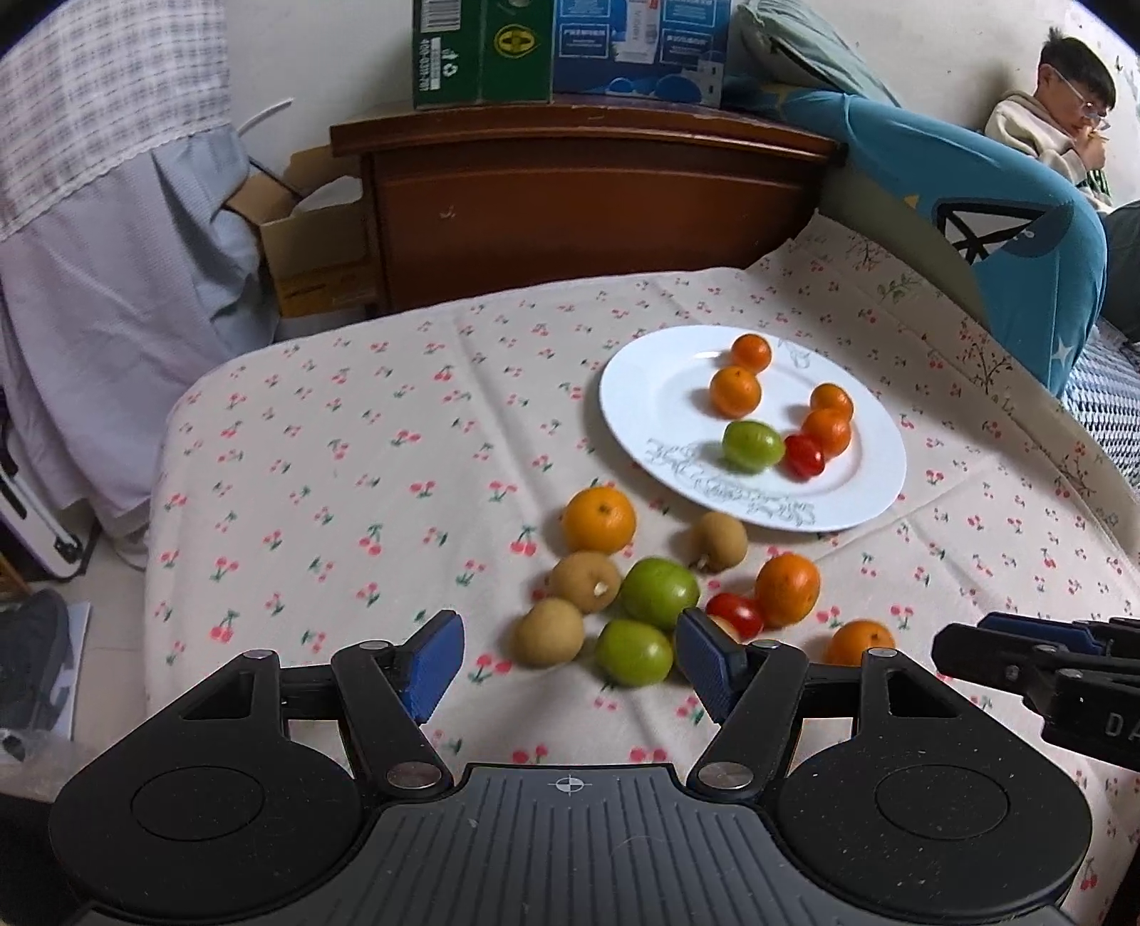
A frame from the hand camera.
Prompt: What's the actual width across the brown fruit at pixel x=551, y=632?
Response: 0.029 meters.

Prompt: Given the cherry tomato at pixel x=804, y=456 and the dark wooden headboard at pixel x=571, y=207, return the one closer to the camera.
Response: The cherry tomato.

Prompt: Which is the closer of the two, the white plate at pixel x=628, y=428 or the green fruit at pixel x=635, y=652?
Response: The green fruit.

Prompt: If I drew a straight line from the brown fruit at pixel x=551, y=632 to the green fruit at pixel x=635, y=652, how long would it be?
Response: 0.033 meters.

